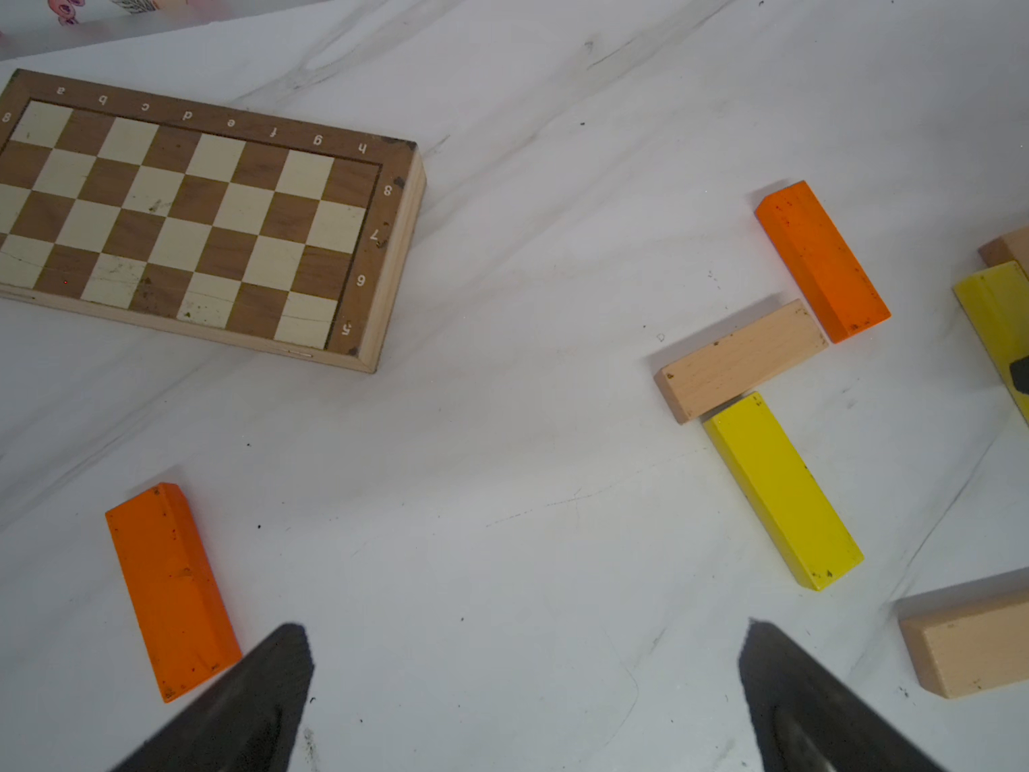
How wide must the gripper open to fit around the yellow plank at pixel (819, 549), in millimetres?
Approx. 32 mm.
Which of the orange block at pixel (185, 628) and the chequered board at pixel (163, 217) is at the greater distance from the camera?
The chequered board.
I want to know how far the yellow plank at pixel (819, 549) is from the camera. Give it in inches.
Approx. 8.6 in.
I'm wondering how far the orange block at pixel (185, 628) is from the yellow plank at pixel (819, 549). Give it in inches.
Approx. 11.7 in.
